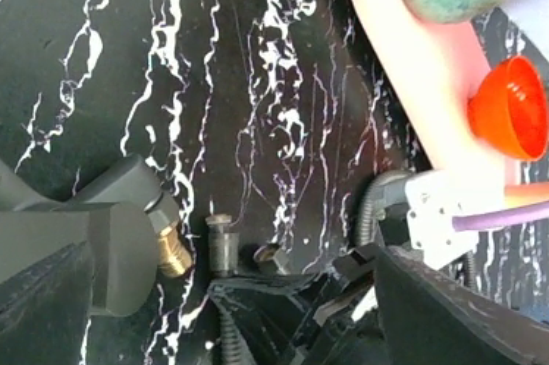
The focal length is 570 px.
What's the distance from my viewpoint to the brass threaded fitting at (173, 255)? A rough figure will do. 35 cm.
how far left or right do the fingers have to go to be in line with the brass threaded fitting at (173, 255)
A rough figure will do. 4 cm to the left.
